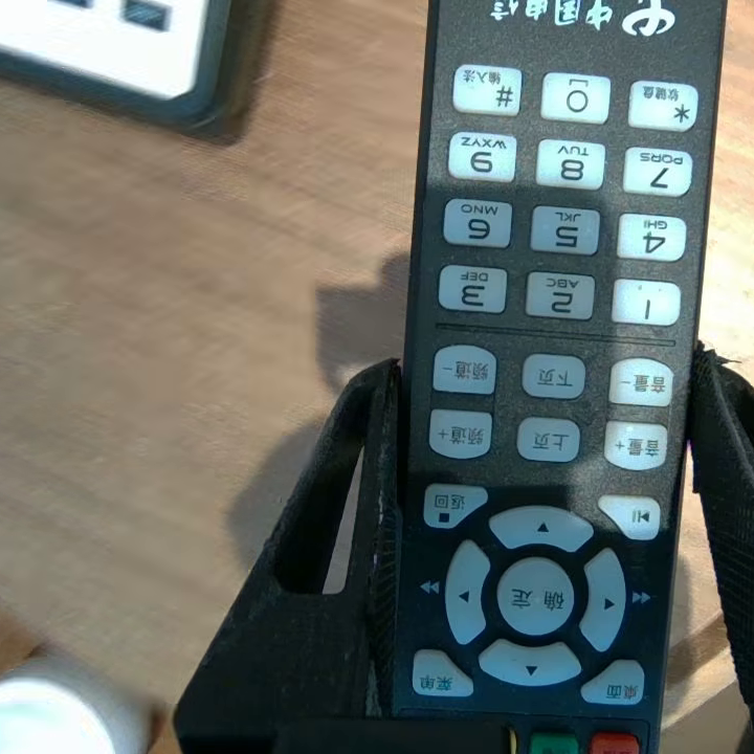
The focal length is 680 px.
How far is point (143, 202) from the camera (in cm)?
23.4
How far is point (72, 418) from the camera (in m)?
0.24
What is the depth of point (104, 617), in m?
0.25
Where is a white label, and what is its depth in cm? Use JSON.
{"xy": [572, 160], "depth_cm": 9.3}
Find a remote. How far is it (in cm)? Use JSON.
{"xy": [572, 82], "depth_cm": 9.2}
